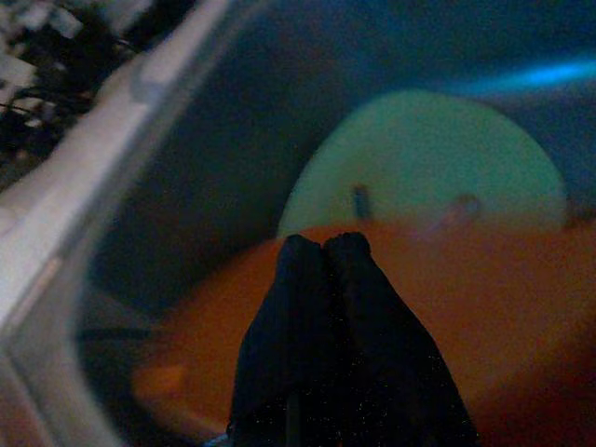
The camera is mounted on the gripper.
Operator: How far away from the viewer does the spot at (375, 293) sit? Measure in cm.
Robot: Somewhere near 7.2 centimeters.
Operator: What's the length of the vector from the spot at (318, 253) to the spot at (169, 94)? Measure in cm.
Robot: I'd say 26.9 centimeters.
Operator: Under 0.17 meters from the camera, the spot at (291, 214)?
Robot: Nope.
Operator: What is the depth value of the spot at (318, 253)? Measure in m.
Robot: That's 0.089 meters.
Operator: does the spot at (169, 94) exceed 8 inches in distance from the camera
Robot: Yep.
